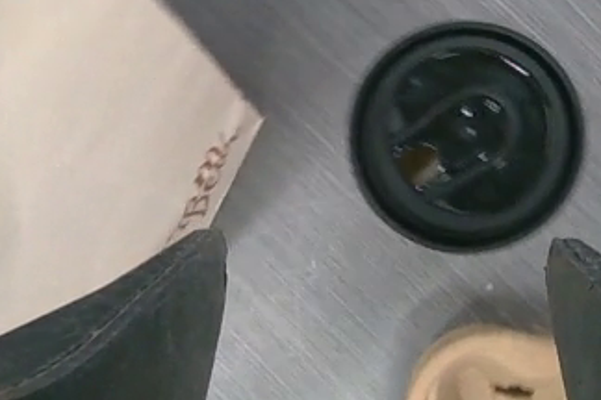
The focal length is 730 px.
**Question:** Left or right: where is the black lid at (464, 115) relative to the jaws?
**Answer:** right

**Question:** how far forward must the claw go to be level with the black lid at (464, 115)
Roughly is fine.
**Answer:** 100 millimetres

